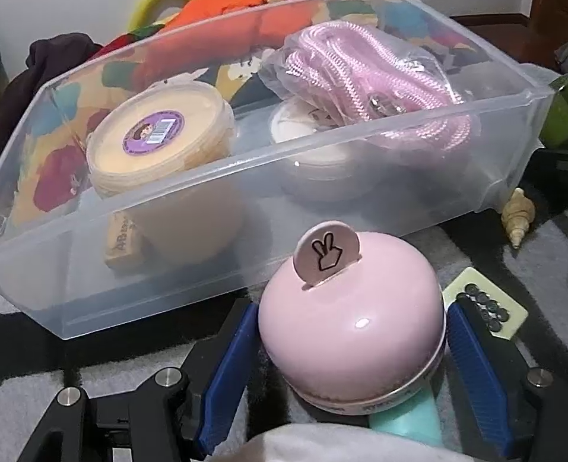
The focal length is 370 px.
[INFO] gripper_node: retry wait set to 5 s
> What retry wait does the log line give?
5 s
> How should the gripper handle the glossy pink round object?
Grip it gently but firmly around its sides, since its smooth surface could slip.
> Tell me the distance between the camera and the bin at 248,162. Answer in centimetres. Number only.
10.8
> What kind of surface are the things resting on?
Dark and grey patterned fabric
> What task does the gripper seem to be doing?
It seems to be picking up or placing a round pink object beside a clear plastic bin.
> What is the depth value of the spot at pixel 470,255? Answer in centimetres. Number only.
15.6
